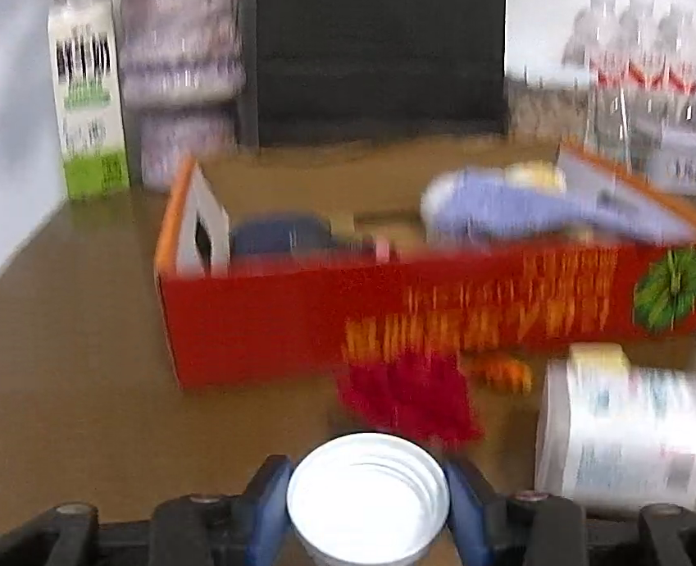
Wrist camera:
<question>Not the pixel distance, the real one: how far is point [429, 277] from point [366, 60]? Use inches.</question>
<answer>Looks like 14.6 inches.</answer>
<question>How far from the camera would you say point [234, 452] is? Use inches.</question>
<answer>Its depth is about 10.7 inches.</answer>
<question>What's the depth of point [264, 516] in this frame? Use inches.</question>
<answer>Approximately 4.3 inches.</answer>
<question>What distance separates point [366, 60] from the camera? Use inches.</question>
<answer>Roughly 23.4 inches.</answer>
